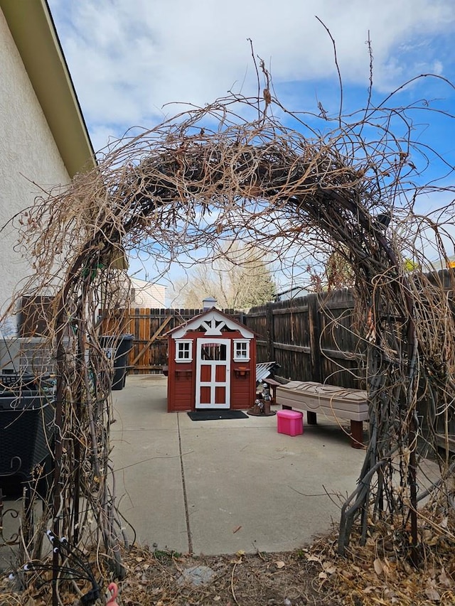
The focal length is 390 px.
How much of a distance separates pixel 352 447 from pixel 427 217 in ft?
9.60

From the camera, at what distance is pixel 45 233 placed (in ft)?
6.26

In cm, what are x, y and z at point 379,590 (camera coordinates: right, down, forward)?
(72, 136, 183)

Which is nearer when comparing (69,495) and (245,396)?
(69,495)

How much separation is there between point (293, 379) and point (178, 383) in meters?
2.47

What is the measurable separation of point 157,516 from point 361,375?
331 centimetres

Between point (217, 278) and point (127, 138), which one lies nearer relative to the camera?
point (127, 138)

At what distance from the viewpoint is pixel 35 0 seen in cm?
427

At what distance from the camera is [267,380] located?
20.9ft

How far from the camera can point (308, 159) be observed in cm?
203

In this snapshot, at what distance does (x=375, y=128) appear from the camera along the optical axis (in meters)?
2.03

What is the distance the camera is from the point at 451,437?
3465 mm

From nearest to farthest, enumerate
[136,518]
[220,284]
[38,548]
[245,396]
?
[38,548] → [136,518] → [245,396] → [220,284]

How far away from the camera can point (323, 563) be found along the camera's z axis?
6.76 feet

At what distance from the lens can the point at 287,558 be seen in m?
2.15

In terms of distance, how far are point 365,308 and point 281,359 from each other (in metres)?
5.94

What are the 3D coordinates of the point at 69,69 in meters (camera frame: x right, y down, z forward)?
(-2.13, -3.16, 5.21)

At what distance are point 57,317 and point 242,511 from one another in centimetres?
190

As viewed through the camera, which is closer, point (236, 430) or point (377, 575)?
point (377, 575)

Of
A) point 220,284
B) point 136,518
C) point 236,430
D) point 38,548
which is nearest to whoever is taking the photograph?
point 38,548

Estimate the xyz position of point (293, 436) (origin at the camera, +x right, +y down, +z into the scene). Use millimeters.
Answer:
(792, 1592, 4605)

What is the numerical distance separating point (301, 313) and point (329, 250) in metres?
4.58

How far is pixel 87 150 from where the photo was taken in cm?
625
